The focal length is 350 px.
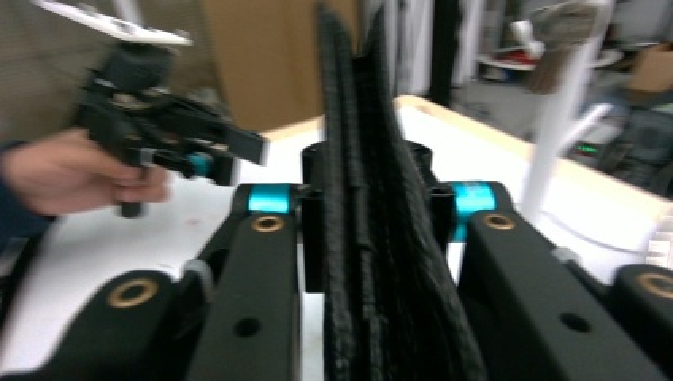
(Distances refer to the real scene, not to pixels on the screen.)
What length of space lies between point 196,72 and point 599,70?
2850 mm

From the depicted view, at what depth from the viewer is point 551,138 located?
24.5 centimetres

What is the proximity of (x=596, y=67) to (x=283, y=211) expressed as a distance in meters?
3.020

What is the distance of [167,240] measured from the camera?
340 millimetres

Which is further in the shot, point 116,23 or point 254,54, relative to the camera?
point 254,54

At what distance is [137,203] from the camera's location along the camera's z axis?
30.2cm

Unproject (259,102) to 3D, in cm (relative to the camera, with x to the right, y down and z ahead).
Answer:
(-41.4, -47.5, 186.8)

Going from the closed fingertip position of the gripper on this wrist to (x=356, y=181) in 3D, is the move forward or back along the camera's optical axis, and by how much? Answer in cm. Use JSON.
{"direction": "back", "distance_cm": 2.9}

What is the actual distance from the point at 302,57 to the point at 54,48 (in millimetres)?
1570

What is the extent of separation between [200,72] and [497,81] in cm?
216.2

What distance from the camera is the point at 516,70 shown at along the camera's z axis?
2.540m

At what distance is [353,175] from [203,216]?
317 millimetres

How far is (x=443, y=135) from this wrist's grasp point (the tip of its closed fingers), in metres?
0.391

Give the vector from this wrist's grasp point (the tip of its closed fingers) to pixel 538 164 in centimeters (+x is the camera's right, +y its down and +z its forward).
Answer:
(14.3, -2.6, 14.5)

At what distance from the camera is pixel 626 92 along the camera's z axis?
208.2 centimetres

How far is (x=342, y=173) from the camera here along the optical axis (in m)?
0.086

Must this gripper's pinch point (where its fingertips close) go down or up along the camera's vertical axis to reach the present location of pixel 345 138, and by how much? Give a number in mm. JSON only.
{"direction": "up", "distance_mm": 20}

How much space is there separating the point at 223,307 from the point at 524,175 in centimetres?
39.1

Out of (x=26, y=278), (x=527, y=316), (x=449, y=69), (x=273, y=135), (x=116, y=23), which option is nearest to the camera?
(x=527, y=316)

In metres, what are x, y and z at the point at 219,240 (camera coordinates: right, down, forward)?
(-0.026, 0.011, 0.077)

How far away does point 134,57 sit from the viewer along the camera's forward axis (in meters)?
0.257

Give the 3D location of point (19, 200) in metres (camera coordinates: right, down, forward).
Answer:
(-0.246, 0.008, 0.267)

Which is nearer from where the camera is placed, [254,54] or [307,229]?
[307,229]

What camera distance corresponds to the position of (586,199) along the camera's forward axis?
0.329 m

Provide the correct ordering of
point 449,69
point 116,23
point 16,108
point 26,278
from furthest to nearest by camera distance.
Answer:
point 16,108
point 449,69
point 26,278
point 116,23

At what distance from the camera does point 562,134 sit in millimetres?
242

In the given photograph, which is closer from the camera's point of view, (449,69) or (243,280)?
(243,280)
